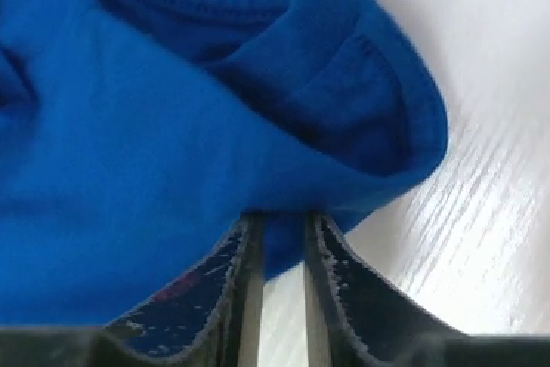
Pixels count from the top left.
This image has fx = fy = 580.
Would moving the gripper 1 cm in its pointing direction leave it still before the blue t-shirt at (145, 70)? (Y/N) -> Y
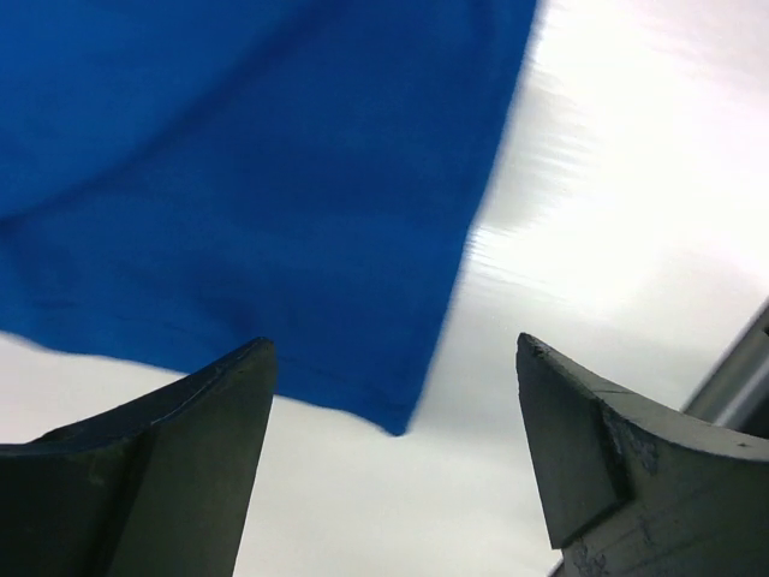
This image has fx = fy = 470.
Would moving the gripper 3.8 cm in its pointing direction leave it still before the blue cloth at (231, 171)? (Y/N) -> Y
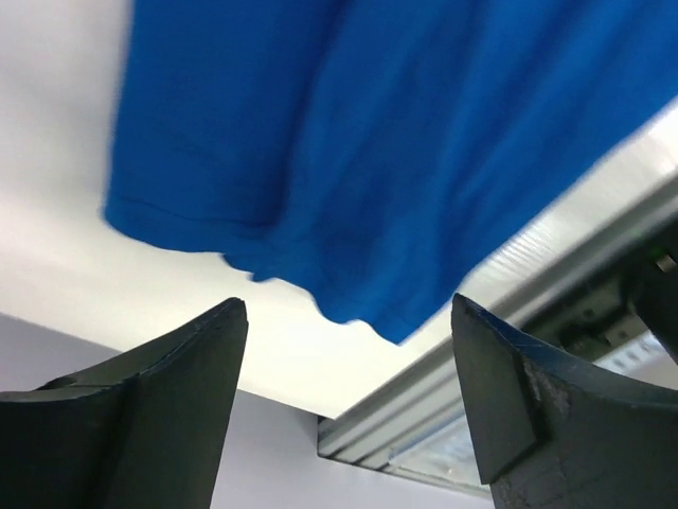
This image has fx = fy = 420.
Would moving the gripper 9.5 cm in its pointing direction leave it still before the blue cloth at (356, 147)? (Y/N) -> N
